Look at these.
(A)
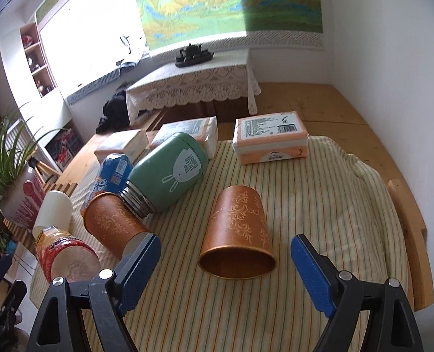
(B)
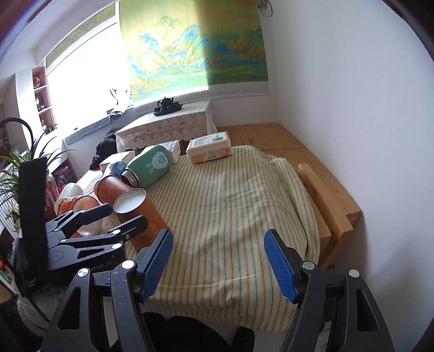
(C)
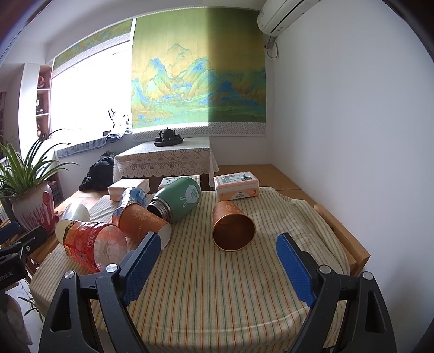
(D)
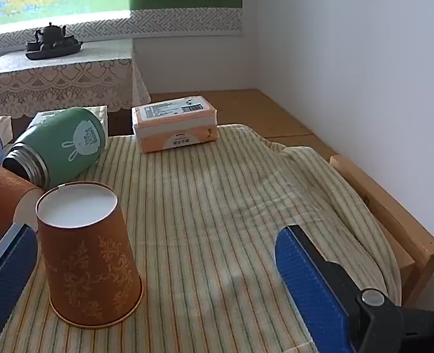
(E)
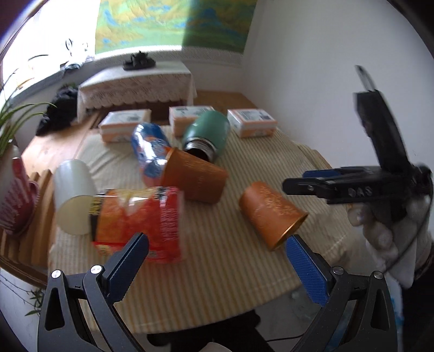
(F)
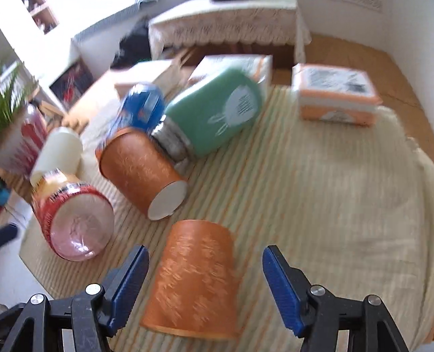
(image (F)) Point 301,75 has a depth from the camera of 25.0 centimeters.
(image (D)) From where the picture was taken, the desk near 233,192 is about 35.7 centimeters away.
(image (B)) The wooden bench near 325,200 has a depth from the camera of 29.5 centimeters.
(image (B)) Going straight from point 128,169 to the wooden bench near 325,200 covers 43.2 centimeters.
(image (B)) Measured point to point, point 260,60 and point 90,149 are 242.5 centimeters apart.
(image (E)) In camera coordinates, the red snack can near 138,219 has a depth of 13.9 centimeters.
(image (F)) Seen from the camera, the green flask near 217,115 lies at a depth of 22.5 centimeters.
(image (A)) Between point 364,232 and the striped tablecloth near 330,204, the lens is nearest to point 364,232.
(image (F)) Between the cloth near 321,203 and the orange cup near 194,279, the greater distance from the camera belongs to the cloth.
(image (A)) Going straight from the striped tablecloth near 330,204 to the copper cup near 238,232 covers 14.5 centimeters.
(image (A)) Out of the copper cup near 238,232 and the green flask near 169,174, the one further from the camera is the green flask.
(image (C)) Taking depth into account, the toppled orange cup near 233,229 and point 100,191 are 144.5 centimeters apart.
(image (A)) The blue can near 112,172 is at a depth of 26.7 centimeters.
